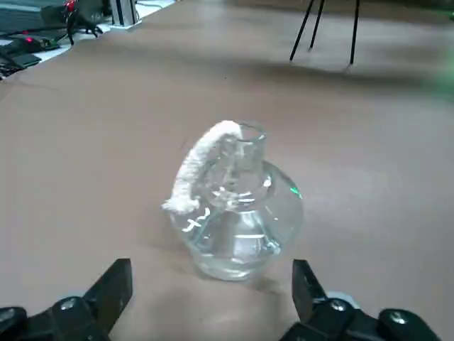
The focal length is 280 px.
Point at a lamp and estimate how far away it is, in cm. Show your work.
Position in the image: (237, 228)
Opposite edges: (178, 234), (282, 172)
Apparent size = √((282 − 178)² + (234 − 172)²) = 121 px
Real size ≈ 7.5 cm
Distance = focal length × real size / apparent size = 280 × 7.5 / 121 = 17.4 cm
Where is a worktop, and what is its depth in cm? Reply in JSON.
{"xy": [106, 141], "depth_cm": 28.1}
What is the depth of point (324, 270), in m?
0.18
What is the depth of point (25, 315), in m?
0.10
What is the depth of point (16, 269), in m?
0.17
